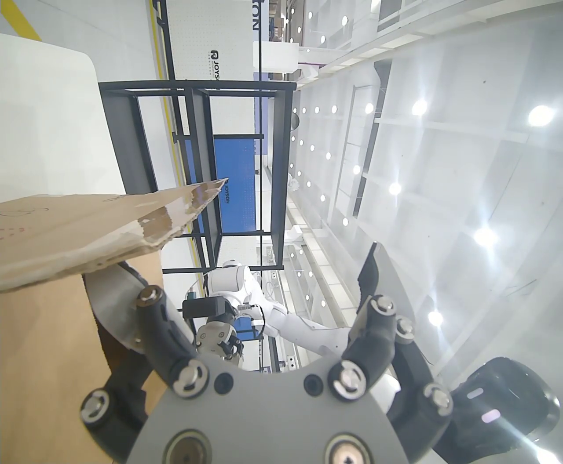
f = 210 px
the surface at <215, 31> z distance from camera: 2168 millimeters
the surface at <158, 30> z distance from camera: 2116 millimeters
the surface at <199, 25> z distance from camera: 2122 millimeters
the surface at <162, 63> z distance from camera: 2264 millimeters
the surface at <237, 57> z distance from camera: 2333 millimeters
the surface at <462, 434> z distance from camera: 391 millimeters
